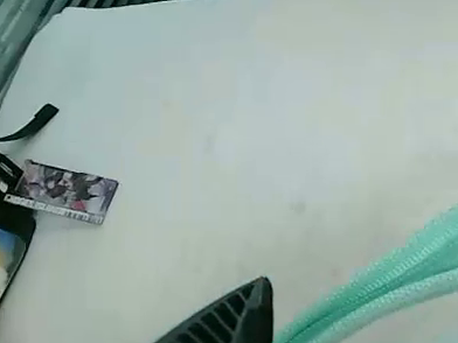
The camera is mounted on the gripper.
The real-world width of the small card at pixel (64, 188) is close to 5 cm.
